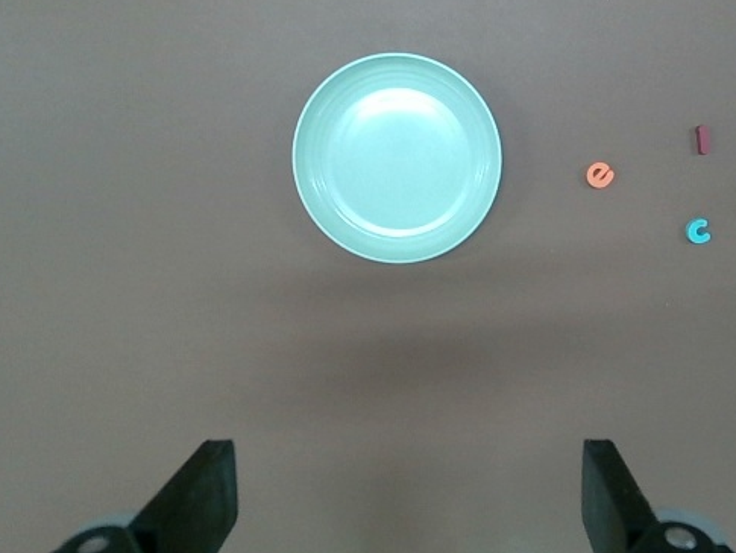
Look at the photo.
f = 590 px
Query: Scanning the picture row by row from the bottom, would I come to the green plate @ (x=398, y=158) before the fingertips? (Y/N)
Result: N.
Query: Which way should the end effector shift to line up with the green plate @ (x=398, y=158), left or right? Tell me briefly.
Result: Measured against the claw, the green plate @ (x=398, y=158) lies left.
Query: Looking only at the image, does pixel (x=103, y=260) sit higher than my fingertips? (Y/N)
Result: Y.
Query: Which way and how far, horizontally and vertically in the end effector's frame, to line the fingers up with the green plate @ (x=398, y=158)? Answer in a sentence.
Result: Move the gripper 0.039 metres to the left and 0.095 metres up.
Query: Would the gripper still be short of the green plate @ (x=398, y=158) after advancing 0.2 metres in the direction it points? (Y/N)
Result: Y
